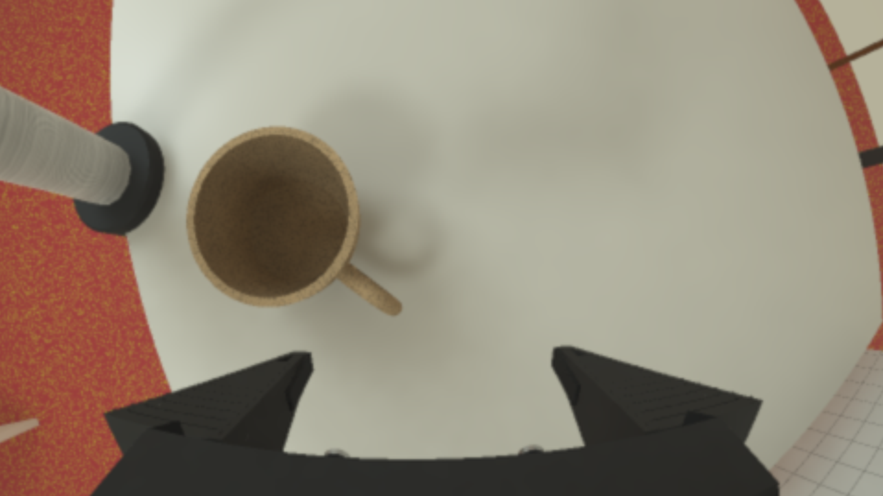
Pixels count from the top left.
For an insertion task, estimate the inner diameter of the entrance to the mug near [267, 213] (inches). 3.3
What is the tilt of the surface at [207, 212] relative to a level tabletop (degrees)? 89
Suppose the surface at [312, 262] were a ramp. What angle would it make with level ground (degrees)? 1
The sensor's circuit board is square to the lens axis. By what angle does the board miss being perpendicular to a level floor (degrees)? 80
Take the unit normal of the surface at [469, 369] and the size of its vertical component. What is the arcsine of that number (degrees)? 90
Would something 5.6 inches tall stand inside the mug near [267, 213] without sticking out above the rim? no
